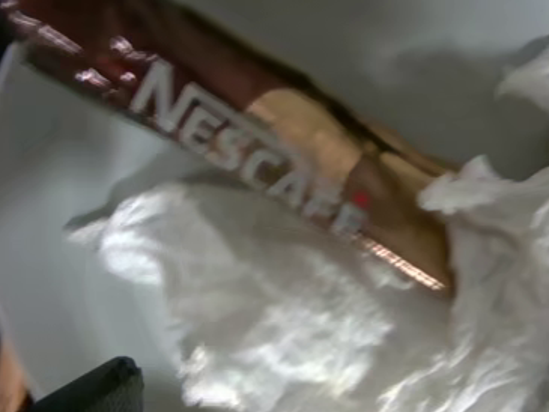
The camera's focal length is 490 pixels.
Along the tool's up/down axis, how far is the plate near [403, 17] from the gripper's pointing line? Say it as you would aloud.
six centimetres up
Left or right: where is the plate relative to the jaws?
right
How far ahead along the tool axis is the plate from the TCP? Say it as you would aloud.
six centimetres
